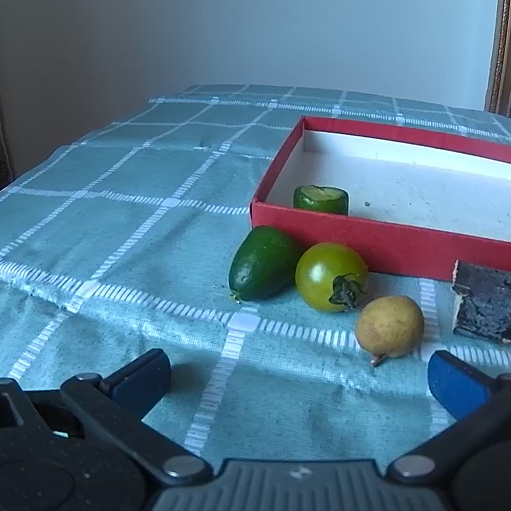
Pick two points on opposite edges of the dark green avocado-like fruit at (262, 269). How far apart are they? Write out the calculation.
True size: about 3.7 cm
Opposite edges: (254, 300), (274, 228)
Size in pixels = sqrt((274 - 254)^2 + (300 - 228)^2) = 75 px
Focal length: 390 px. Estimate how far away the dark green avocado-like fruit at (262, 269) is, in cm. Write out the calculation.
Distance from the camera = focal length * true size / size in pixels = 390 * 3.7 / 75 = 19.2 cm
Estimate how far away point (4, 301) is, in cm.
17.6
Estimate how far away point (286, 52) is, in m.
0.784
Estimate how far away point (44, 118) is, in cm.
78.4
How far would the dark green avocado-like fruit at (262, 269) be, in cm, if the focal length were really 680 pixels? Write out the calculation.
Distance from the camera = focal length * true size / size in pixels = 680 * 3.7 / 75 = 33.5 cm
